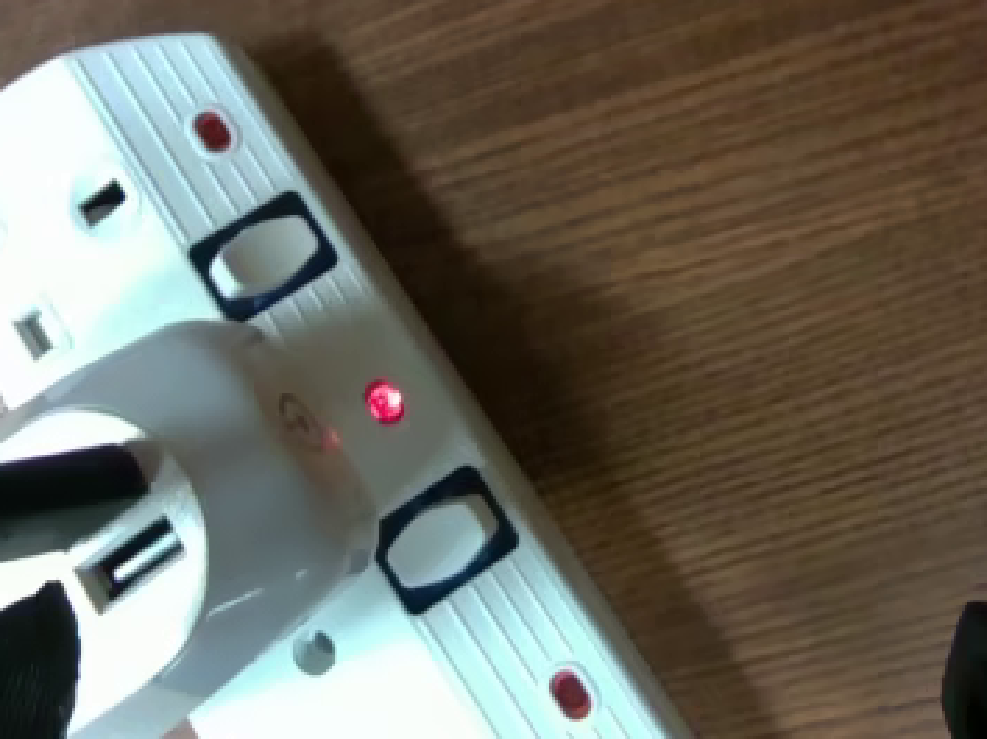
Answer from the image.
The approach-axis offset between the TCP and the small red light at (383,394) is 5.8 centimeters.
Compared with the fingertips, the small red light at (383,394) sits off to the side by 2.1 centimeters to the left.
